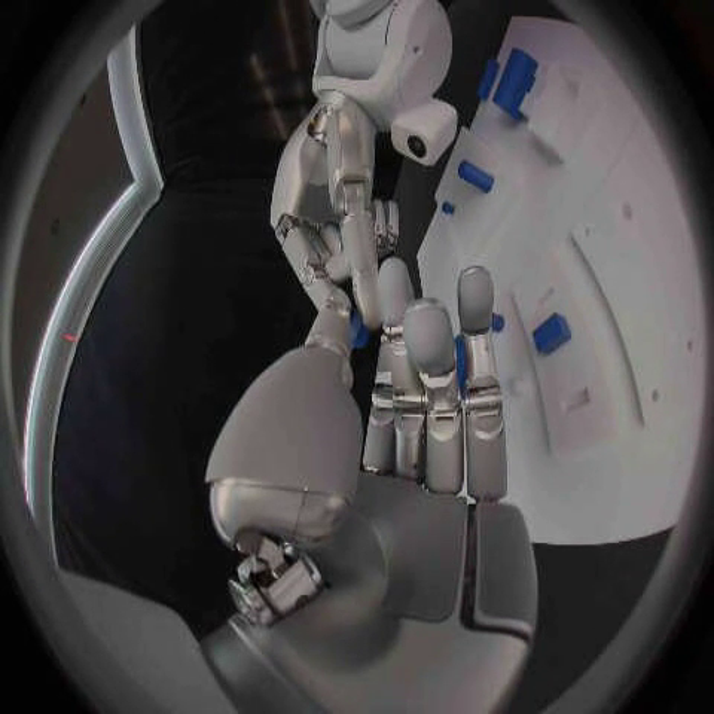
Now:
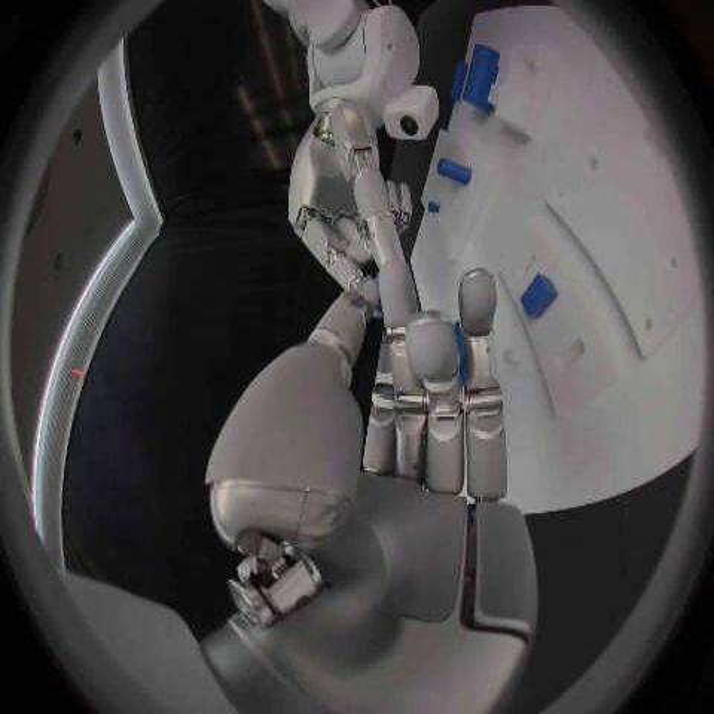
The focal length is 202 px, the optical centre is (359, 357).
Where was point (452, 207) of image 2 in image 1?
[469, 214]
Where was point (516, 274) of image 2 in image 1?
[531, 304]
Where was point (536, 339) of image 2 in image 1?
[542, 377]
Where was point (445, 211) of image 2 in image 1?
[460, 216]
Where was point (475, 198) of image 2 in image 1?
[494, 210]
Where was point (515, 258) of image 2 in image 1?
[531, 287]
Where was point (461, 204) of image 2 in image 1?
[479, 213]
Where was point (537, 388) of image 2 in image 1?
[537, 426]
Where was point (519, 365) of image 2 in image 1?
[522, 397]
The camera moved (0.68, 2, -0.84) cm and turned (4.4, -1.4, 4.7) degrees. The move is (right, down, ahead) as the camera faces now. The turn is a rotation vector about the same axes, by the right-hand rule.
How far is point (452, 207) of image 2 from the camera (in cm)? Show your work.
Same point in image 1: (469, 214)
Lens distortion: too large to triangulate
Estimated depth ≈ 22.4 cm
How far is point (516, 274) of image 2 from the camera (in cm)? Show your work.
Same point in image 1: (531, 304)
Lens distortion: too large to triangulate
Estimated depth ≈ 13.4 cm
